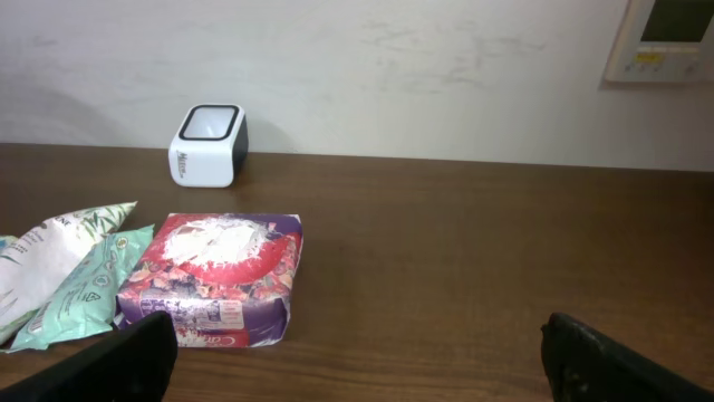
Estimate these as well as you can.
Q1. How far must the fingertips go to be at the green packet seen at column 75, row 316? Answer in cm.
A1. 28.1 cm.

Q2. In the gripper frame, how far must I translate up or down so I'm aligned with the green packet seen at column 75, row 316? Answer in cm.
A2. Down by 12.3 cm.

